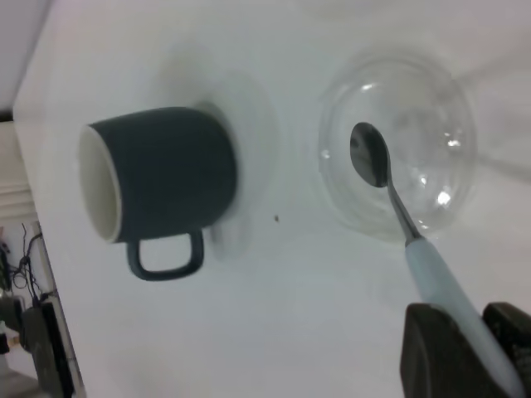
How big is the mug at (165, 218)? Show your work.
True span ≈ 12.0 cm
Endpoints: (147, 110), (175, 278)
Span in the image = √((175 − 147)² + (278 − 110)²) = 170 px
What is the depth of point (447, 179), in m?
0.225
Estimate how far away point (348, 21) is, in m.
0.254
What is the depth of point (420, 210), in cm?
23.9
